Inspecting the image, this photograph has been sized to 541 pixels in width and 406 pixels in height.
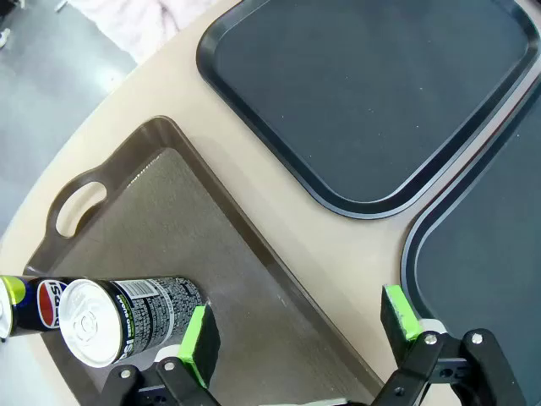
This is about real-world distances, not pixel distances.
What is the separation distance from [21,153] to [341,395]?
5.099 ft

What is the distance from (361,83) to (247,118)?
4.21 inches

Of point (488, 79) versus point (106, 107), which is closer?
point (488, 79)

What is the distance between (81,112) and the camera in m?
1.03

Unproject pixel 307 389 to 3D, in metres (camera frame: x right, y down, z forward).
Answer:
(0.031, 0.152, 0.224)

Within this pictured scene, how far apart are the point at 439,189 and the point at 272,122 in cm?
15.3

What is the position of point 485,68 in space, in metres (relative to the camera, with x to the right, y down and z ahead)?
(0.210, -0.135, 0.224)

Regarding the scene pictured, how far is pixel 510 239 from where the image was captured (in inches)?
8.05

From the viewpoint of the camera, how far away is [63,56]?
1096 millimetres

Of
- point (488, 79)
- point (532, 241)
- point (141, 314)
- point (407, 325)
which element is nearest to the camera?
point (407, 325)

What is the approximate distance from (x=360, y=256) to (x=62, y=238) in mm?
309

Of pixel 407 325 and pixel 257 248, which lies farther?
pixel 257 248

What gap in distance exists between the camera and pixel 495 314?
199 mm

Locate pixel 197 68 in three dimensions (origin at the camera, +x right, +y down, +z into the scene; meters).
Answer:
(-0.075, -0.142, 0.287)

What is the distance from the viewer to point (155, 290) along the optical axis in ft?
0.62

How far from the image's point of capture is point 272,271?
0.24 m

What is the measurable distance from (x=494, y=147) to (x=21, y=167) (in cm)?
160.2

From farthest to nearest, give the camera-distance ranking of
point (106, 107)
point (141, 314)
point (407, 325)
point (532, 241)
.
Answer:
point (106, 107), point (532, 241), point (141, 314), point (407, 325)

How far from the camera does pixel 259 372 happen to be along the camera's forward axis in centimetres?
23.4

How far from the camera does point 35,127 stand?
3.544 ft

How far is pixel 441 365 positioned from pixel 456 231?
0.17 metres

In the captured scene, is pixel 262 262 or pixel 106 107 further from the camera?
pixel 106 107

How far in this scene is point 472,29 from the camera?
0.23 meters
